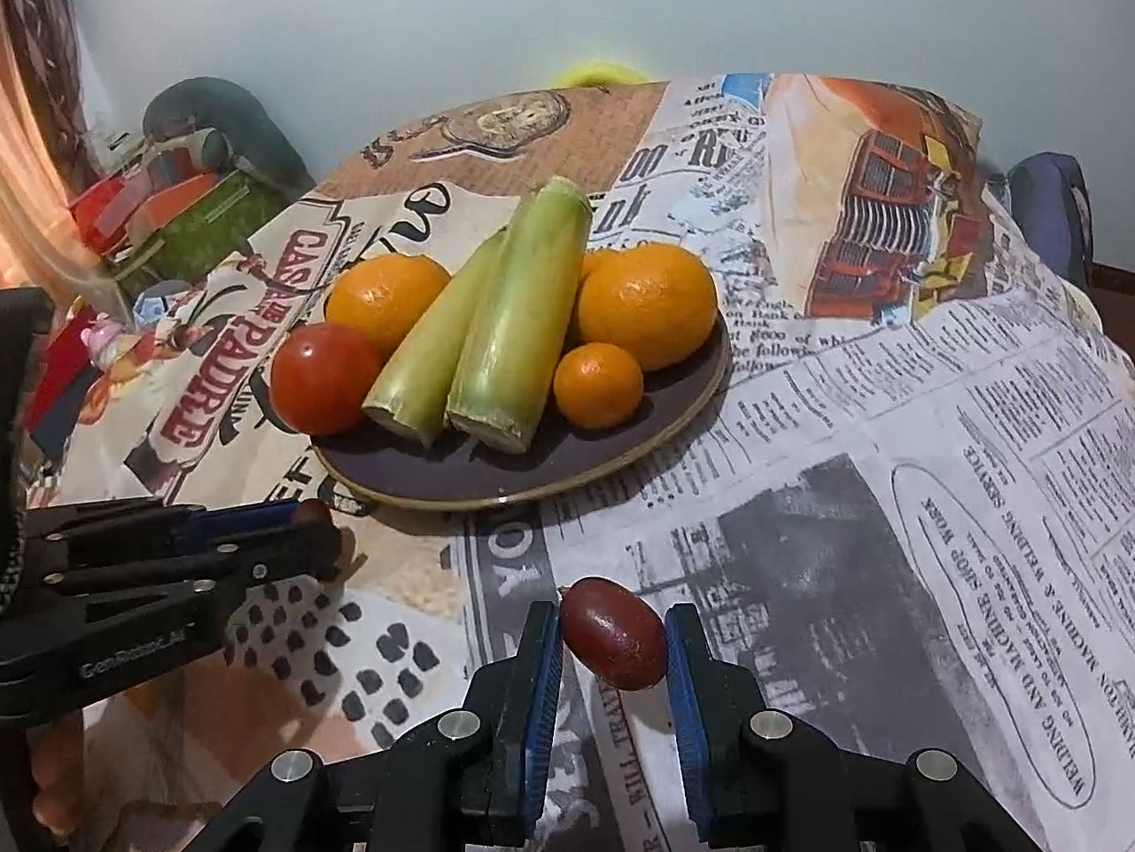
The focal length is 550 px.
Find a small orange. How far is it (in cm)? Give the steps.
Position in the image: (595, 379)
Endpoints: (553, 386), (642, 386)
Size in the image = 642 - 553 = 89 px
Real size ~ 3.3 cm
Depth = focal length * real size / size in the image = 550 * 3.3 / 89 = 20.4 cm
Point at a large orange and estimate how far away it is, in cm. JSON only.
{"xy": [649, 300], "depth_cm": 20.3}
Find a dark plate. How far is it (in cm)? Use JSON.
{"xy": [453, 475], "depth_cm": 20.2}
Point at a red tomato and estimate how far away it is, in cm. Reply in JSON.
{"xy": [324, 367], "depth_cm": 19.2}
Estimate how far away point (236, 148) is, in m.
1.040
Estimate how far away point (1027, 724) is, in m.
0.116
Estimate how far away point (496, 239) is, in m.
0.232
